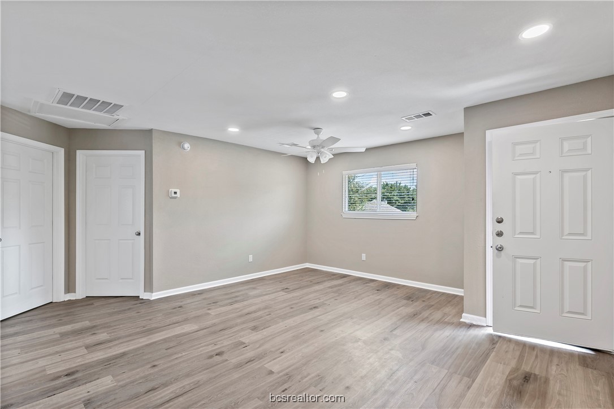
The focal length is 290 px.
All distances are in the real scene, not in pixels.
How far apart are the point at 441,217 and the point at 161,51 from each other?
451cm

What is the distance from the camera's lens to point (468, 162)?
342cm

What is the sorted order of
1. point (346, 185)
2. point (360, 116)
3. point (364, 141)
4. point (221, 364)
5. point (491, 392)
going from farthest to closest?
point (346, 185), point (364, 141), point (360, 116), point (221, 364), point (491, 392)

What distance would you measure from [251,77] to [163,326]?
114 inches

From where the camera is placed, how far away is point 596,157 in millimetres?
2648

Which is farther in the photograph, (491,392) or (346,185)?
(346,185)

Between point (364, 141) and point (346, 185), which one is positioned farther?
point (346, 185)

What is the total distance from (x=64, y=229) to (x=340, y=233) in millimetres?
4726

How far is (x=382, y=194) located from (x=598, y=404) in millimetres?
4045

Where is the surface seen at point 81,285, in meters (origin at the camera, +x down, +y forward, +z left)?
(1.22, 4.38, 3.41)

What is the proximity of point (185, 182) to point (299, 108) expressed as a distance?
2.46 m

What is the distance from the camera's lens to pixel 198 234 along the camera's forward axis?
493cm

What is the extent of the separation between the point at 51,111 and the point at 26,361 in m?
2.73

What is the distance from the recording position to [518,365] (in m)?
2.48

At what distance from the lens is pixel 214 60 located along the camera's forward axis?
2344 mm

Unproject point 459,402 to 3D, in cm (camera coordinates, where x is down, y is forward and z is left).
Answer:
(137, 201, -106)

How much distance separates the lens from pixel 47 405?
78.1 inches

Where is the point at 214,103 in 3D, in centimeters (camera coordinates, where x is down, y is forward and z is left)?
(-115, 331, 105)

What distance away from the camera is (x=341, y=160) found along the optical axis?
627 cm

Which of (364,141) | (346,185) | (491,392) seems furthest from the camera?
(346,185)

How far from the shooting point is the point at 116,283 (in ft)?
14.8

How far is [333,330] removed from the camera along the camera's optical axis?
3230mm

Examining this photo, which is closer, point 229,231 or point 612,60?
point 612,60
